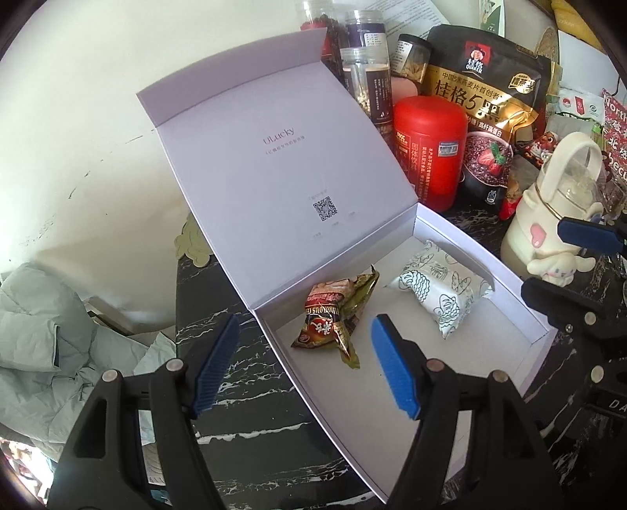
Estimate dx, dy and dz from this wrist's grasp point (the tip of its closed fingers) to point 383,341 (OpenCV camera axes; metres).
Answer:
(0.034, 0.004, -0.036)

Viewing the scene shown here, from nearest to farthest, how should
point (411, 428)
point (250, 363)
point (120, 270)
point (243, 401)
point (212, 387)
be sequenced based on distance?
1. point (212, 387)
2. point (411, 428)
3. point (243, 401)
4. point (250, 363)
5. point (120, 270)

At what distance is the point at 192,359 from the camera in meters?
0.074

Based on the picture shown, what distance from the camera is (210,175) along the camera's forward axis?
0.699 ft

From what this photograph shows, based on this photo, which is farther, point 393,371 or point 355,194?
point 355,194

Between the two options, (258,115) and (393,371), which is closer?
(393,371)

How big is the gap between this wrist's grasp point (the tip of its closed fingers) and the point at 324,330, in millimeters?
87

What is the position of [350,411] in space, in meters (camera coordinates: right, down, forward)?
(0.041, 0.148, 0.185)

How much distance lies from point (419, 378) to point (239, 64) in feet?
0.974

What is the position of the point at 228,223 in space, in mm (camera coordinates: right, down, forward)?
(-71, -26, 214)

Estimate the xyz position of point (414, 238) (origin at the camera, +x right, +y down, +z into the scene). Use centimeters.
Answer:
(14.3, -1.7, 29.4)

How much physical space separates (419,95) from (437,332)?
1.147 ft

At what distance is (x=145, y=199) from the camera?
39.4 centimetres

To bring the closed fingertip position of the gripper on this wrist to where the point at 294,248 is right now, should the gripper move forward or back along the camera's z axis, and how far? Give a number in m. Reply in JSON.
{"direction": "forward", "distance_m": 0.094}

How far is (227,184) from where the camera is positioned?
216 mm

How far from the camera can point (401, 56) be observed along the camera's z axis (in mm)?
264

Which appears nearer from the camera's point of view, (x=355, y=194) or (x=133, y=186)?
(x=355, y=194)

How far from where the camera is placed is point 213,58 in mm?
168

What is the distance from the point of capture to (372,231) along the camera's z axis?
243 mm

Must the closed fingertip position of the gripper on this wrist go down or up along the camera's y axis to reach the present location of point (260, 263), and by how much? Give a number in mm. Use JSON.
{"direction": "up", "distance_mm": 23}

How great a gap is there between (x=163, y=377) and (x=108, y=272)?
2.038 ft

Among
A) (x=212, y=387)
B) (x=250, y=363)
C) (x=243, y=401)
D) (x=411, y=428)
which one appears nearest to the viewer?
(x=212, y=387)

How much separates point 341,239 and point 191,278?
9.43 inches

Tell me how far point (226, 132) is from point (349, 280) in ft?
0.633

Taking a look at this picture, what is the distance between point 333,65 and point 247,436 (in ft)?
1.474

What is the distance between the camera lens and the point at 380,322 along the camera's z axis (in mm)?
103

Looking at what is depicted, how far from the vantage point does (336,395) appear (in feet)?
0.648
